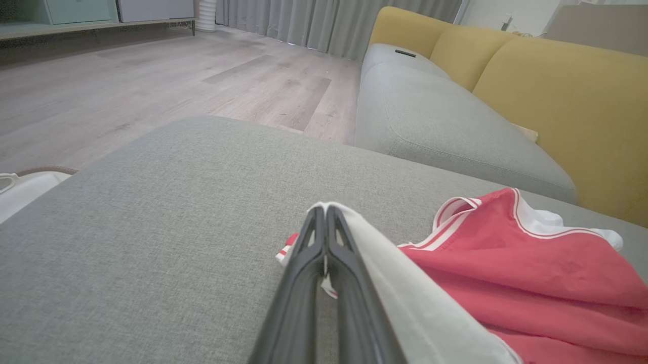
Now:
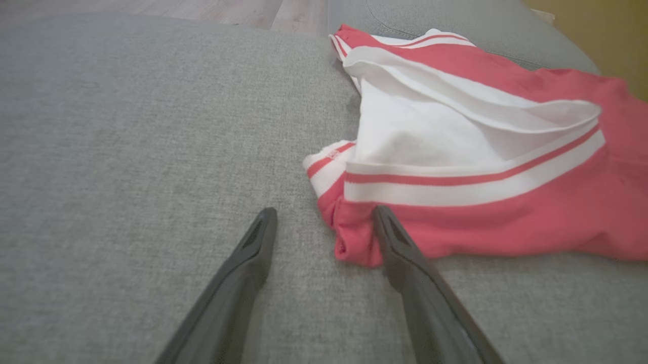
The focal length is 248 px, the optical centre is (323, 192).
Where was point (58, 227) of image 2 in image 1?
[253, 230]
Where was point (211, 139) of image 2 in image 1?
[311, 203]
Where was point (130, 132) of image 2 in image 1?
[274, 195]
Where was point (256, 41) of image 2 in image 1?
[324, 151]
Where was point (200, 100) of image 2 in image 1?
[302, 183]
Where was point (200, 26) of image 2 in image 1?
[291, 137]
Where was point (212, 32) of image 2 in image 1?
[299, 143]
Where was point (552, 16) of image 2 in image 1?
[535, 134]
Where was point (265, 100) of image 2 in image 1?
[333, 186]
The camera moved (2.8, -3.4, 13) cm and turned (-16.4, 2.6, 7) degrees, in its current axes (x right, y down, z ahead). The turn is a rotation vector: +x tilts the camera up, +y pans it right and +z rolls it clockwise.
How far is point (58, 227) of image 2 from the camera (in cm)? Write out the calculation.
In image 1: (253, 230)
Lens distortion: too large to triangulate
Estimated depth ~ 8.7 cm
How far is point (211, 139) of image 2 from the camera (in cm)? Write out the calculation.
In image 1: (311, 203)
Lens distortion: small
Corrected for the turn = (311, 203) rotated by (16.4, -2.6, -7) degrees = (296, 133)
Parallax in x = 296 - 211 = 85 px
Pixels from centre = 296 - 323 = -27 px
Depth = (focal length * move right - pixels from centre * move ahead) / parallax = (248 * 2.8 - (-27) * 13) / 85 = (694.4 - (-351)) / 85 = 1045.4 / 85 = 12.3 cm
